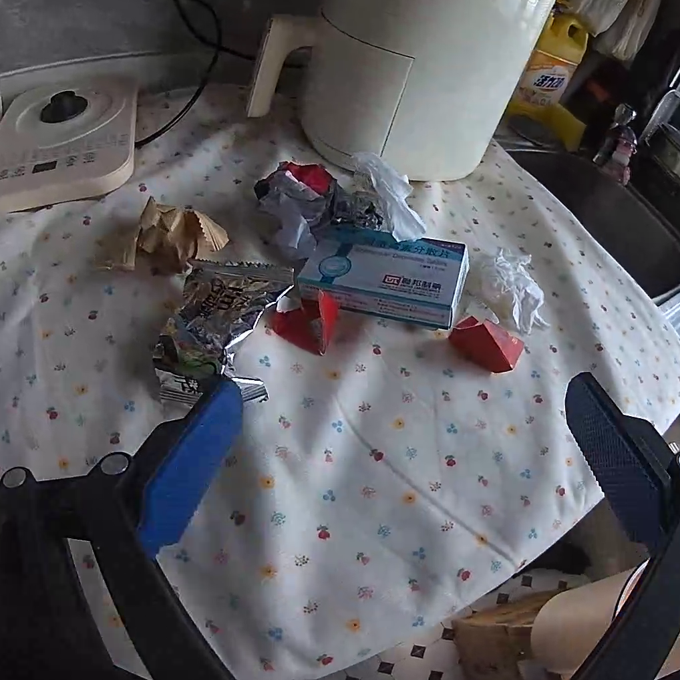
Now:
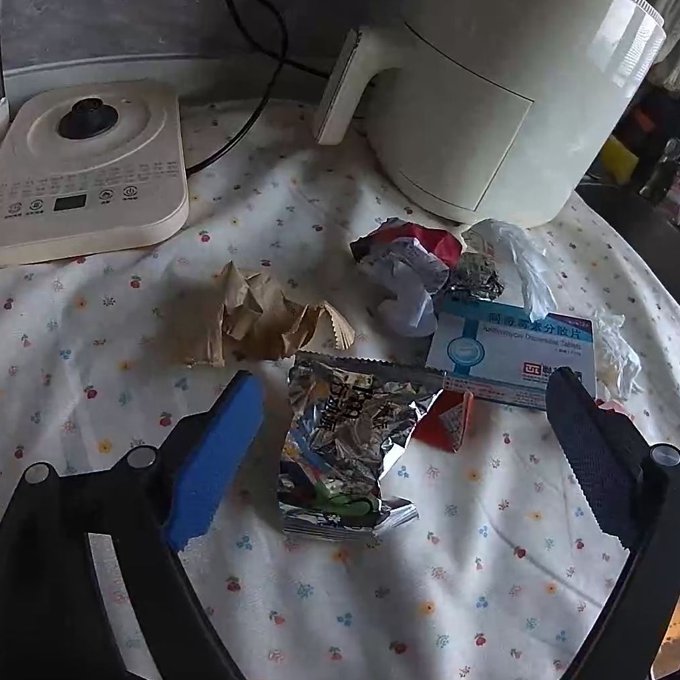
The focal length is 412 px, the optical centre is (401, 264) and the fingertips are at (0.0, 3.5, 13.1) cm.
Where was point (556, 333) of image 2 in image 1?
[425, 253]
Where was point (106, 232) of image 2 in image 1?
[68, 185]
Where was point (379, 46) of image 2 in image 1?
[292, 29]
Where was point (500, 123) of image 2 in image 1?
[389, 81]
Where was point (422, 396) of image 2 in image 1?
[274, 290]
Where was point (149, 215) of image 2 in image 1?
[101, 171]
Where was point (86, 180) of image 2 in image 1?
[58, 151]
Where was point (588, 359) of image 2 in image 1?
[453, 274]
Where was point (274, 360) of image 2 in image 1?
[179, 273]
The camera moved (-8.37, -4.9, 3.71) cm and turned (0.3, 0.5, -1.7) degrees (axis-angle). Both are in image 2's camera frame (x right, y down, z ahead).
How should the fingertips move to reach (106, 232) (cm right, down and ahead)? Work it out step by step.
Same point in image 1: (68, 185)
Lens distortion: too large to triangulate
Estimated depth ≈ 19.9 cm
Right of the camera ≈ -17.6 cm
Down from the camera ≈ -1.9 cm
From the fingertips = (right, down, depth) - fingertips = (-17.6, -1.9, 19.9) - (0.0, 3.5, 13.1) = (-17.6, -5.4, 6.8) cm
Would the fingertips close on that exact spot? no
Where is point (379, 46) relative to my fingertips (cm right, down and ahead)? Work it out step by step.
Same point in image 1: (292, 29)
Lens distortion: too large to triangulate
Estimated depth ≈ 29.2 cm
Right of the camera ≈ -1.8 cm
Down from the camera ≈ -17.2 cm
From the fingertips = (right, down, depth) - fingertips = (-1.8, -17.2, 29.2) - (0.0, 3.5, 13.1) = (-1.8, -20.7, 16.1) cm
Would the fingertips close on that exact spot? no
